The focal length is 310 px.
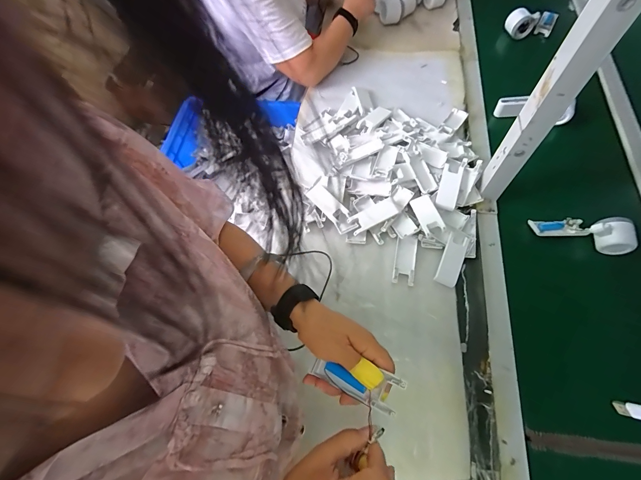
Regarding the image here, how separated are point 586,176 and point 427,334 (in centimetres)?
49.6

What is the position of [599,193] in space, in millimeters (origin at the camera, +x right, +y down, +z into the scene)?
(571, -96, 618)

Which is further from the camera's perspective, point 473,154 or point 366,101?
point 366,101

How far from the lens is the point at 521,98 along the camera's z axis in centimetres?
69.8

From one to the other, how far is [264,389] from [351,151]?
0.514 m

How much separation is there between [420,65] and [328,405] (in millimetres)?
835

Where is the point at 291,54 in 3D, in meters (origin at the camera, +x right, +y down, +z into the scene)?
(-0.068, -0.444, 0.757)

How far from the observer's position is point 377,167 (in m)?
0.628

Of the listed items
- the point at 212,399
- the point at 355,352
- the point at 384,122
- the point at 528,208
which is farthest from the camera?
the point at 384,122

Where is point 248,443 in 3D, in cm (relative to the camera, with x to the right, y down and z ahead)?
(-6.3, 18.0, 27.7)

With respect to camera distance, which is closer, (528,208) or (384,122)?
(528,208)

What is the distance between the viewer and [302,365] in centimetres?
51.7

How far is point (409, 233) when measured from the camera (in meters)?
0.594

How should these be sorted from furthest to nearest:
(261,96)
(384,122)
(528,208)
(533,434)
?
1. (261,96)
2. (384,122)
3. (528,208)
4. (533,434)

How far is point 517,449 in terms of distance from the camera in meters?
0.454

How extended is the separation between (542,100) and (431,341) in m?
0.404

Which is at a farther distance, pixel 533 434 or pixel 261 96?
pixel 261 96

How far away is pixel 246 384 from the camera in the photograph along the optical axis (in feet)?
0.922

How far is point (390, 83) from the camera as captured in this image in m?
0.815

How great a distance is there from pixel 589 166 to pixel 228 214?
0.753 meters

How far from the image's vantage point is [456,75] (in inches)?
31.79

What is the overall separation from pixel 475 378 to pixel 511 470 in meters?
0.127

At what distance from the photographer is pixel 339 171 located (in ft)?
2.167
